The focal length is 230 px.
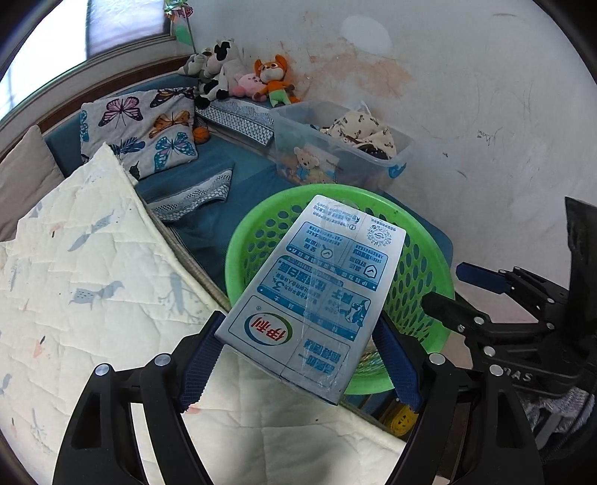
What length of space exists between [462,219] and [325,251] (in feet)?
2.769

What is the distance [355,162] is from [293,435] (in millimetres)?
607

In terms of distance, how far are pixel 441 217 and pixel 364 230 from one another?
82.3cm

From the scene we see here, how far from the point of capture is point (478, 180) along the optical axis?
1.885ft

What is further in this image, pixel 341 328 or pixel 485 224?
pixel 485 224

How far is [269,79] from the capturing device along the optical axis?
787 mm

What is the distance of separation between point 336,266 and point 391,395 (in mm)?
479

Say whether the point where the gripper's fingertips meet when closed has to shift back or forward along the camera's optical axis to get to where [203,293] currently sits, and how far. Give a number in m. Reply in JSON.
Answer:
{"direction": "forward", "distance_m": 0.075}

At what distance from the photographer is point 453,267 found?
0.825 metres

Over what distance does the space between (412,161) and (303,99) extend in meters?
0.533

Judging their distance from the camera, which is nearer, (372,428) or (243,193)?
(372,428)

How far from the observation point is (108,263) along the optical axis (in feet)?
0.672

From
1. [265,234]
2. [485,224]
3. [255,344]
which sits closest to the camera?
[255,344]

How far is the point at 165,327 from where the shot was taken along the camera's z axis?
0.178m

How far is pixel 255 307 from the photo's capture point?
0.339 ft

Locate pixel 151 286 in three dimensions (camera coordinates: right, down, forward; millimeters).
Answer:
(-149, 33, 199)

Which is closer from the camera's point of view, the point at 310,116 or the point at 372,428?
the point at 372,428

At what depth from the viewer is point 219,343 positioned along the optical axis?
10.0cm

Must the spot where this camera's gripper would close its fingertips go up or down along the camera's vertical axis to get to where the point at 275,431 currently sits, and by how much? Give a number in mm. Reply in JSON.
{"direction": "down", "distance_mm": 106}

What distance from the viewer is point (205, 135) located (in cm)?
94.6

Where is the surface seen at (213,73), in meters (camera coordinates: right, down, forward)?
(-0.420, -0.904, 0.828)

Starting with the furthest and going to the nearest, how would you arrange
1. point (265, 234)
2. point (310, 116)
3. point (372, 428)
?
point (310, 116) → point (265, 234) → point (372, 428)

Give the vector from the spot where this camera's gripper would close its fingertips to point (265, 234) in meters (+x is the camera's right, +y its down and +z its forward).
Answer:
(-0.041, -0.059, 0.164)

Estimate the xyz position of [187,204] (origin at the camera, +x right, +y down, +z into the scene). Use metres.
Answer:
(-0.365, -0.162, 0.684)

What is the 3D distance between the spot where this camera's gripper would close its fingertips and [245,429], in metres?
0.113

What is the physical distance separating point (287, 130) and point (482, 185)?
691 millimetres

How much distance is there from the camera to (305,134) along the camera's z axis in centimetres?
62.8
